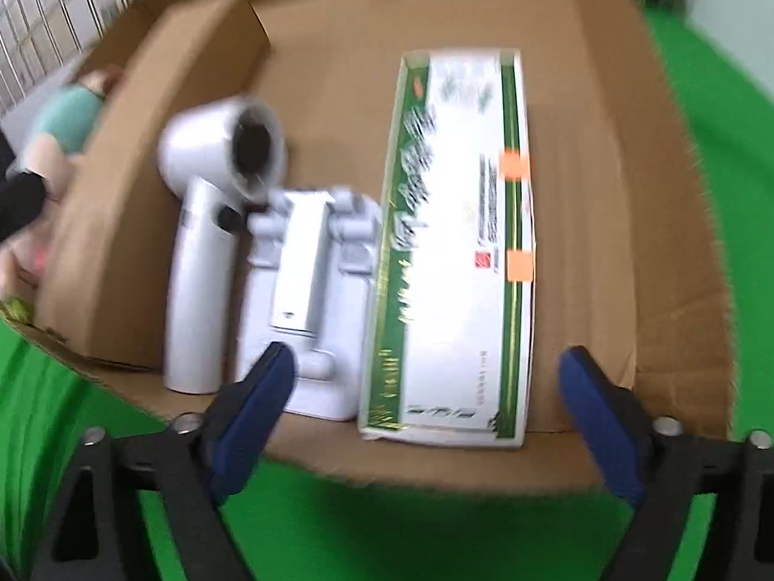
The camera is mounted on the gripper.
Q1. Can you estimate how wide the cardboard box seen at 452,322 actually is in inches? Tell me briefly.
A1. Just about 2.5 inches.

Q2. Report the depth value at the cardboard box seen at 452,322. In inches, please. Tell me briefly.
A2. 5.6 inches from the camera.

